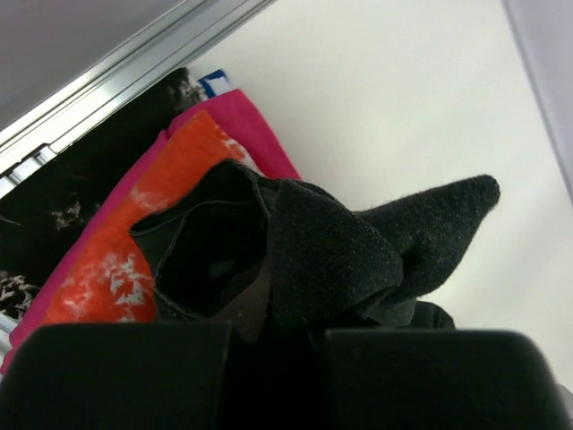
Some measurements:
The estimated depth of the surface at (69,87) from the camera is 338 millimeters.
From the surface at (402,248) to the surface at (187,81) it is 304 millimeters.
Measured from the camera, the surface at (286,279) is 80 millimeters away.
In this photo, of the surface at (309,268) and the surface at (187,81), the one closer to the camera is the surface at (309,268).
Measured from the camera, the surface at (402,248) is 90 millimeters away.
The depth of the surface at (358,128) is 466 millimeters.
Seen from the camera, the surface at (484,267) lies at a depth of 615 millimeters.
